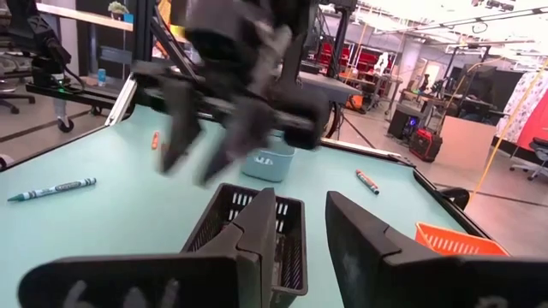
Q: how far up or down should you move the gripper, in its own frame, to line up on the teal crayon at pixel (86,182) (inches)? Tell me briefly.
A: It's 4.5 in down.
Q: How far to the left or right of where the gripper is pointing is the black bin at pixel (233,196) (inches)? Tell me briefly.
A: About 2.7 in left.
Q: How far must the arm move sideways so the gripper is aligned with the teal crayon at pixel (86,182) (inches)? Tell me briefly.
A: Best guess: 10.9 in left.
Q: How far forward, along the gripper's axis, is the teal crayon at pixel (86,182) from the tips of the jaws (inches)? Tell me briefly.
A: 9.7 in forward.
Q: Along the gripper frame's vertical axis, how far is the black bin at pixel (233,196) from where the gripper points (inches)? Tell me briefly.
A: Shift 4.8 in down.
